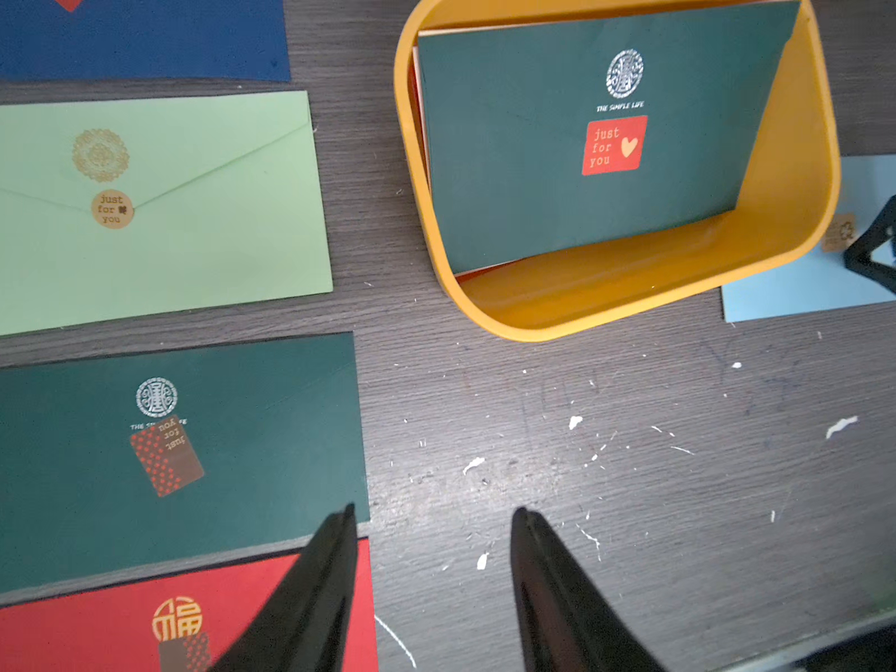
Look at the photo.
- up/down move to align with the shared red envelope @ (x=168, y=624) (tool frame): down: 14.5 centimetres
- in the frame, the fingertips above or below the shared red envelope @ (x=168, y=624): above
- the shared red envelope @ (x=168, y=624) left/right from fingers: left: 14.2 centimetres
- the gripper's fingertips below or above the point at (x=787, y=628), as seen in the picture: above
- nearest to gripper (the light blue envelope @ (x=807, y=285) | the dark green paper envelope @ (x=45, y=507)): the dark green paper envelope
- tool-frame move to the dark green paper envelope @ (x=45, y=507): left: 19.9 centimetres, down: 8.1 centimetres and forward: 7.3 centimetres
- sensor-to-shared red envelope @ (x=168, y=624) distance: 20.9 centimetres
